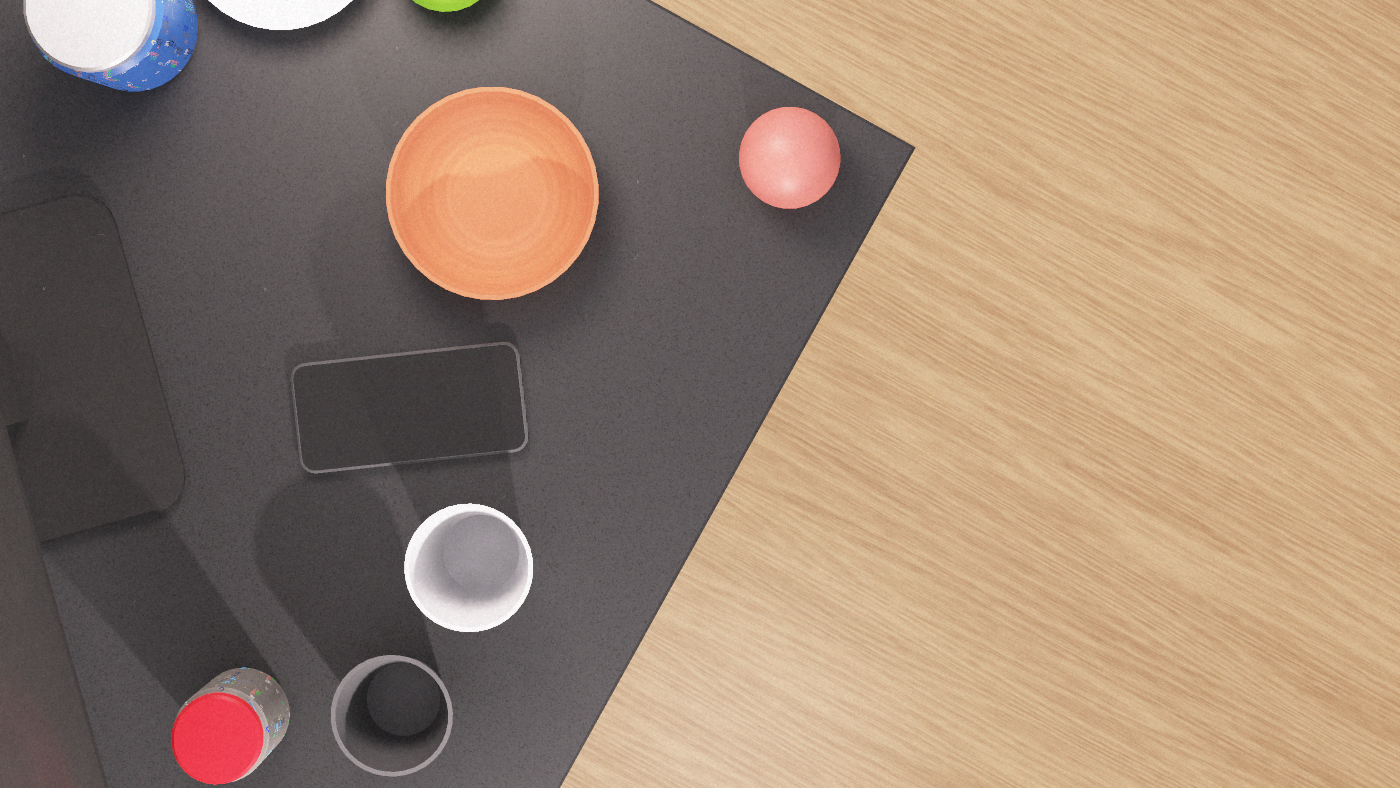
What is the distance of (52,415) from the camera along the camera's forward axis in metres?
1.89

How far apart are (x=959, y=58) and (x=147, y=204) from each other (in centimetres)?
114.9

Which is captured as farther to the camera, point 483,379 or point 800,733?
point 800,733

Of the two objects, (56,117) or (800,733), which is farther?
(800,733)

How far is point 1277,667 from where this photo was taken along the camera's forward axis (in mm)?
2854

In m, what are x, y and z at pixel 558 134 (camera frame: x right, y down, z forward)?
(-0.093, -0.171, 1.863)

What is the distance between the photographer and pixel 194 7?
1.88 meters

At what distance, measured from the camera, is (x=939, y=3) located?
2827 millimetres

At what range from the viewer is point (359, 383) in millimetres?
1887

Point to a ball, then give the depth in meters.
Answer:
[789, 157], 1.822 meters

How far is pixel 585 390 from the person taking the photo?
1895mm

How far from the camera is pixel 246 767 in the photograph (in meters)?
1.79

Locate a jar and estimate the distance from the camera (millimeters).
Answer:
[230,726], 1788 millimeters

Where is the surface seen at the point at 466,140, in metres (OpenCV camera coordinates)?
(-0.155, -0.168, 1.881)

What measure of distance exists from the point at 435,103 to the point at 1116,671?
4.138 ft

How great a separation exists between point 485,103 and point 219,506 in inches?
12.78

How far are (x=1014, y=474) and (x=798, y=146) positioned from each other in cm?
108.1

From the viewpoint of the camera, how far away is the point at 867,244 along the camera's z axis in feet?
9.31

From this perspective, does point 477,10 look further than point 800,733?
No
